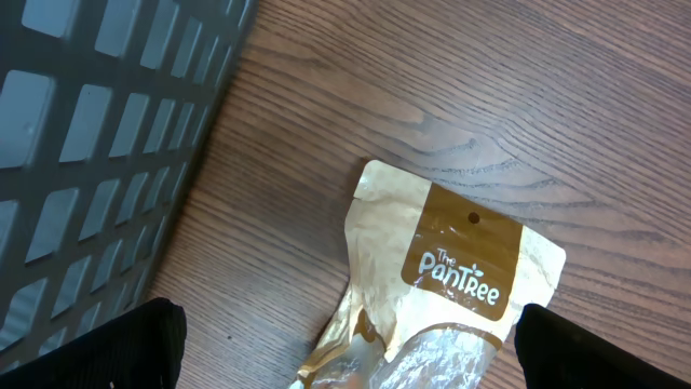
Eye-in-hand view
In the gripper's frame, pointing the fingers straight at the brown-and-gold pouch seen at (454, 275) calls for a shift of 6.5 centimetres right and 6.2 centimetres down.
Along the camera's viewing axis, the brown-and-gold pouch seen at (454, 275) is 20.9 centimetres out.
